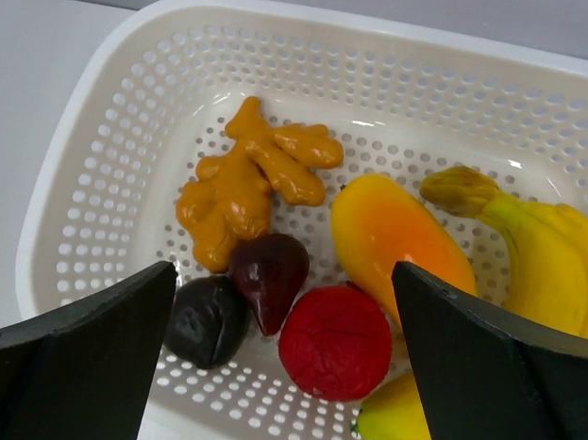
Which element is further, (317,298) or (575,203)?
(575,203)

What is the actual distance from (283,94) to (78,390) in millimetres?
245

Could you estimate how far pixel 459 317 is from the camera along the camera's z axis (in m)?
0.094

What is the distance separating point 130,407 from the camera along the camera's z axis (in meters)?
0.109

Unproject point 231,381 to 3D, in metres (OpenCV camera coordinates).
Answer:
(-0.040, 0.103, 0.234)

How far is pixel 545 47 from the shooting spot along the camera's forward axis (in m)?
0.276

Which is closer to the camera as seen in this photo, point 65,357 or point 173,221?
point 65,357

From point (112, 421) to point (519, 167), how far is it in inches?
10.87

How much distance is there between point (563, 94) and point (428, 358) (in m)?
0.172

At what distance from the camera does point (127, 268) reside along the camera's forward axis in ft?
0.921

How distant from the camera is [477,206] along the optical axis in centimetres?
21.9

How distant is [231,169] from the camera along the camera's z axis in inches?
10.42

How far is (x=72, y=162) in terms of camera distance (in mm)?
229

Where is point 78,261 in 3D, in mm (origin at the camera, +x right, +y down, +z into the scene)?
(-143, 28, 243)

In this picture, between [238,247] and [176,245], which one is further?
[176,245]

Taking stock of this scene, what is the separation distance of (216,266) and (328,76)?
14.9cm

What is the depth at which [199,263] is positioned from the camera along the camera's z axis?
0.852ft
